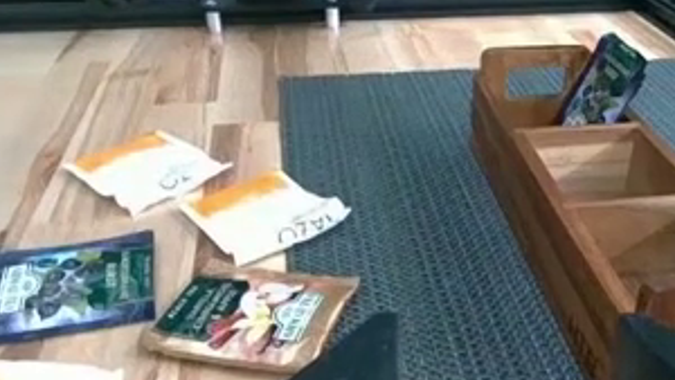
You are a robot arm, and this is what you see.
Operator: Is the spot at x=133, y=232 nearer to the camera than the spot at x=426, y=52, or the other way round?
Robot: The spot at x=133, y=232 is closer to the camera.
Operator: From this vantage point, how far off is the spot at x=658, y=145?
Robot: The spot at x=658, y=145 sits about 0.353 metres away.
Operator: Please report the distance between the lens and the spot at x=406, y=241.
Robot: Approximately 0.378 metres.
Operator: I need to know: is the spot at x=313, y=176 over 0.7 metres from the camera? Yes or no?
Robot: no
